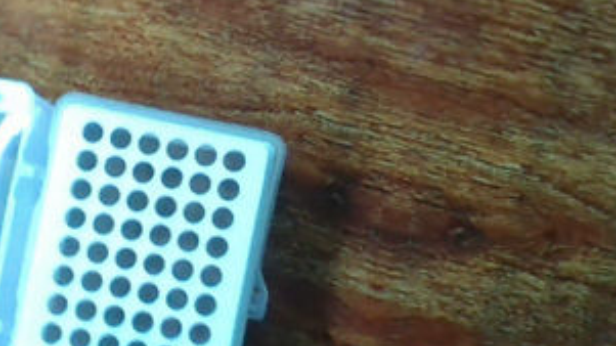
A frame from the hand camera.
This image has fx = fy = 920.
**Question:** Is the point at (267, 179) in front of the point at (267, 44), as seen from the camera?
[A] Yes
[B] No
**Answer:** [A] Yes

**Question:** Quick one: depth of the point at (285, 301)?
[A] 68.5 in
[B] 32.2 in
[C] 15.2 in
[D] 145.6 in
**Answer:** [C] 15.2 in

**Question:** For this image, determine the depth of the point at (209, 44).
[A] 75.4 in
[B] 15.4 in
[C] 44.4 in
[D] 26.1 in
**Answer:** [B] 15.4 in

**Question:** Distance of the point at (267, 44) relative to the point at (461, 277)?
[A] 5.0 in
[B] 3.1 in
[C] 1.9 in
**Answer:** [A] 5.0 in

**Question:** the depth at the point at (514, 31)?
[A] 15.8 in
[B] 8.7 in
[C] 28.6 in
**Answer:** [A] 15.8 in

